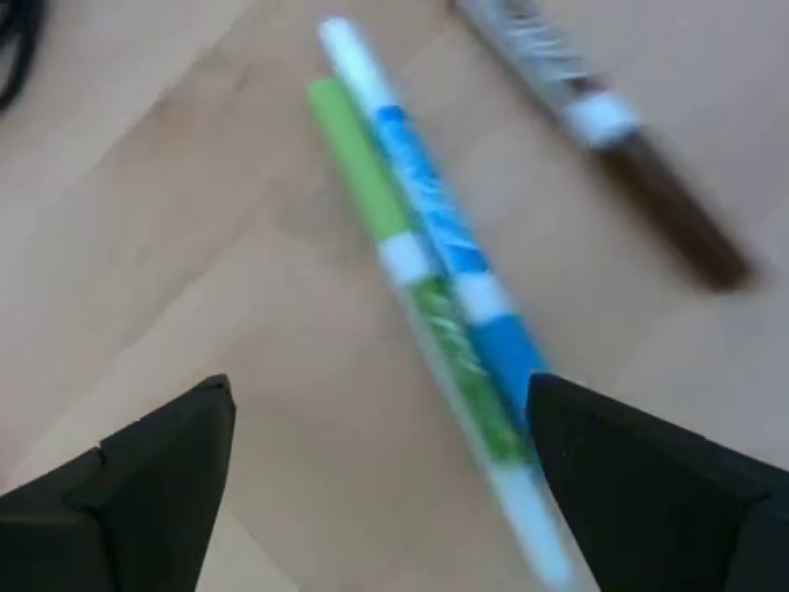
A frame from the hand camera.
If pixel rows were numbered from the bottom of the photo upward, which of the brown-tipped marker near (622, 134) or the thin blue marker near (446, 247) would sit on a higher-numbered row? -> The brown-tipped marker
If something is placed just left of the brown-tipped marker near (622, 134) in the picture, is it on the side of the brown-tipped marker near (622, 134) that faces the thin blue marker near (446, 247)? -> Yes
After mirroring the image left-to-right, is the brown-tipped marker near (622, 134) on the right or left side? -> Left
